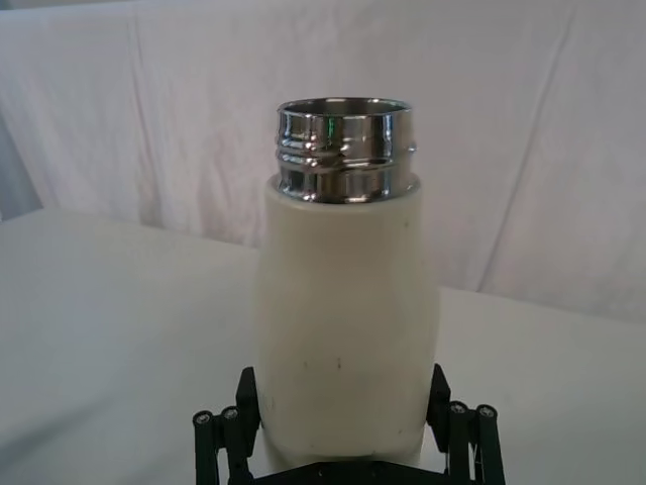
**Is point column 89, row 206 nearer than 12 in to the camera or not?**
No.

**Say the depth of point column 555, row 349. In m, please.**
About 0.354 m.

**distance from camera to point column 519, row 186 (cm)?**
About 42.6 cm.

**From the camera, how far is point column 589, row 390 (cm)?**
About 30.9 cm.

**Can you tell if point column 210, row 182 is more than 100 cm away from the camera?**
No.

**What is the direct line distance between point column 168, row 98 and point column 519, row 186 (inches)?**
About 19.3 in.

